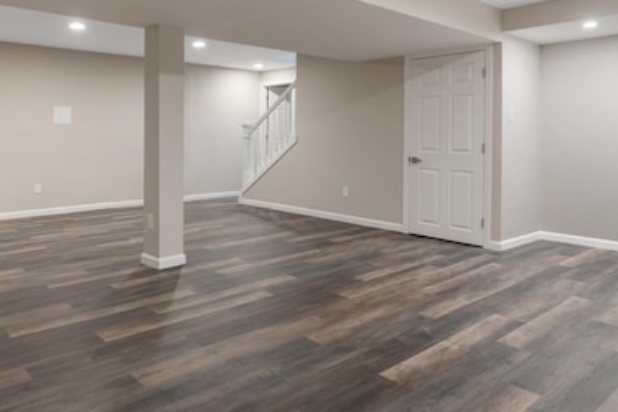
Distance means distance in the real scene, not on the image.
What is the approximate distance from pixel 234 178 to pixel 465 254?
17.2ft

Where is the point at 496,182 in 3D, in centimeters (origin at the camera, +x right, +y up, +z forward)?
(200, 29, 559)

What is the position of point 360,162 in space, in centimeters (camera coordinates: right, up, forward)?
(68, 64, 687)

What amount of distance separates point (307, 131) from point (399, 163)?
1.68 m

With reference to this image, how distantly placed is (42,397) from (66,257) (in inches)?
104

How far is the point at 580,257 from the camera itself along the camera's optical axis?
5482 millimetres

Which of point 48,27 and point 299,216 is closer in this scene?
point 48,27

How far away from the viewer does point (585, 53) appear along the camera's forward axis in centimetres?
580

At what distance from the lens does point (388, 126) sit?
6525 millimetres

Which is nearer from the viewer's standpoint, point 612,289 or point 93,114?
point 612,289

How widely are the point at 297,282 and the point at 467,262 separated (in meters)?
1.89

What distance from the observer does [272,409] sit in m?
2.30

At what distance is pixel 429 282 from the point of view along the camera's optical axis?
14.4 ft

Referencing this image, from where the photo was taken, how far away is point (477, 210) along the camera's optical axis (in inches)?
228

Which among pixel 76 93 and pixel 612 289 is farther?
pixel 76 93

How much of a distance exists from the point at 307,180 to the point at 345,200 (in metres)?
0.76

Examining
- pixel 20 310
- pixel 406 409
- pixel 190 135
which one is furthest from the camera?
pixel 190 135

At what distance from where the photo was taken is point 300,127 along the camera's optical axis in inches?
297

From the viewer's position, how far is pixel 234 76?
923 centimetres

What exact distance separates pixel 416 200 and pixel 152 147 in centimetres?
349

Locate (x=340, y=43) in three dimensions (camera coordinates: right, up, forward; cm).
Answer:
(33, 181, 524)

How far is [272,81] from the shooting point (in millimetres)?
9627

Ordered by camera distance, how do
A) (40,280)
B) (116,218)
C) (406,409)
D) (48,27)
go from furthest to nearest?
(116,218) > (48,27) > (40,280) > (406,409)
